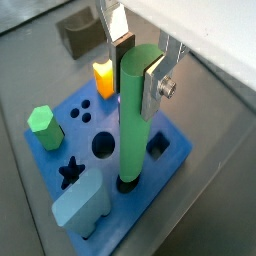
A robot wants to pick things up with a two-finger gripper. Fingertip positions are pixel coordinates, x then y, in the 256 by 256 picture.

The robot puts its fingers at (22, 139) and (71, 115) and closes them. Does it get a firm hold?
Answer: Yes

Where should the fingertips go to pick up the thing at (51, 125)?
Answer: [[33, 144], [62, 118]]

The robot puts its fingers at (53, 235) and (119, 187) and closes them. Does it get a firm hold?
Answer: Yes

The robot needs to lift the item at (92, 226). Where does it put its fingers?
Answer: [[58, 231], [110, 177]]

